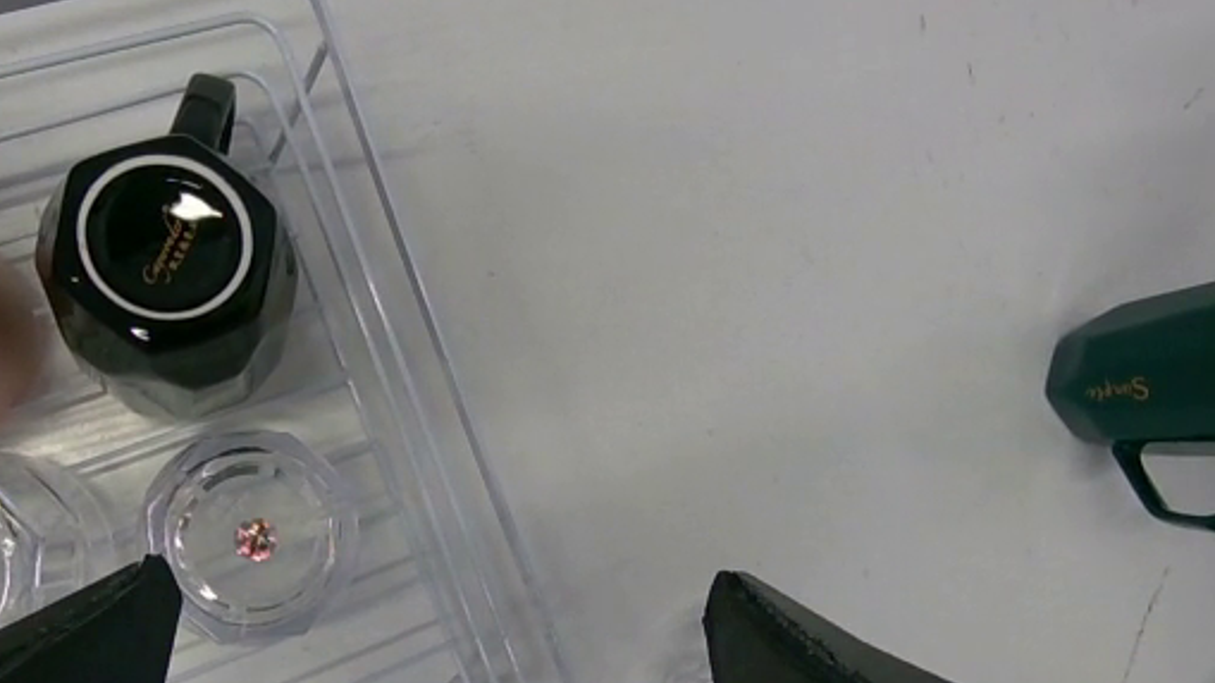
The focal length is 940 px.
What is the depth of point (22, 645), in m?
0.106
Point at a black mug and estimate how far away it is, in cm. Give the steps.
Pixel: (163, 261)
Edges: (50, 300), (277, 217)
Span in pixels = sqrt((277 - 50)^2 + (300 - 217)^2) = 242 px
Real span ≈ 6.7 cm
Distance = focal length * real span / span in pixels = 940 * 6.7 / 242 = 26.0 cm
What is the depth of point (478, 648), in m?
0.415
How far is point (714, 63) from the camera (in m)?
0.448
